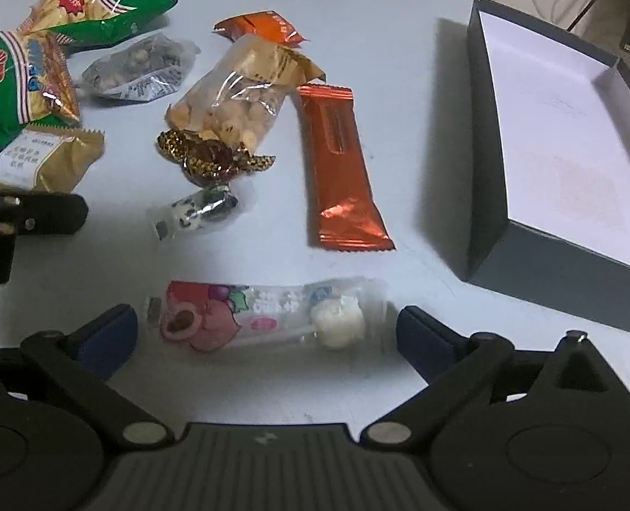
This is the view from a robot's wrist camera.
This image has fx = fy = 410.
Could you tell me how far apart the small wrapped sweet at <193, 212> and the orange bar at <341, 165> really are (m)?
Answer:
0.075 metres
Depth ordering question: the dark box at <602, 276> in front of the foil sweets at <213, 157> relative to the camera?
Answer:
Yep
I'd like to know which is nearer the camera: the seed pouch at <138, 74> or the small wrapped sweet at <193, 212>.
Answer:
The small wrapped sweet
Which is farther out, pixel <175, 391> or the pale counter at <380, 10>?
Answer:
The pale counter at <380, 10>
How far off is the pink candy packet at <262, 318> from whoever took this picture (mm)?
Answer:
160 millimetres
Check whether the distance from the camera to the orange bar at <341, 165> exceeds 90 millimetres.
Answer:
Yep
